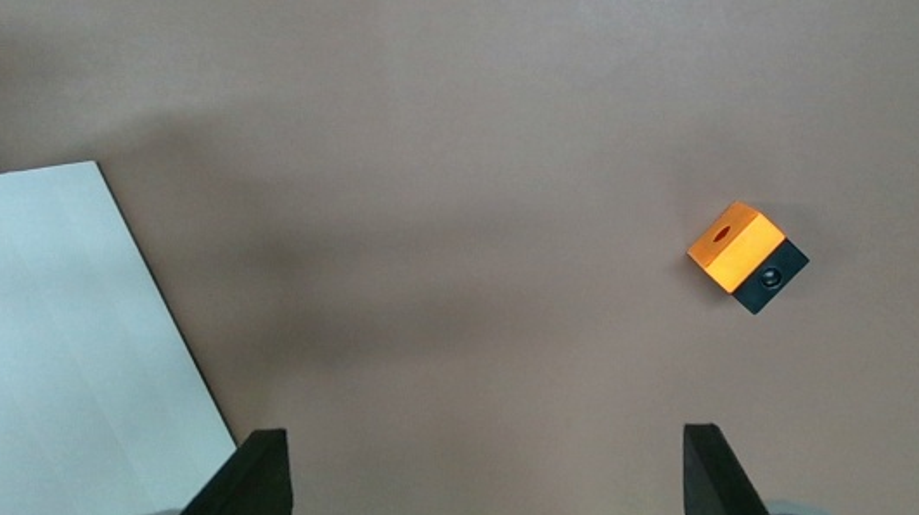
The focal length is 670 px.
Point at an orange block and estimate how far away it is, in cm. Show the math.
Pixel: (743, 235)
Edge pixels: (707, 273), (764, 216)
Size in pixels = √((764 - 707)² + (273 - 216)²) = 81 px
True size ≈ 7.0 cm
Distance from the camera = focal length × true size / size in pixels = 670 × 7.0 / 81 = 57.9 cm
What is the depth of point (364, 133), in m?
0.653
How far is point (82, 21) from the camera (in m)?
0.639
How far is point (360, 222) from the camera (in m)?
0.667
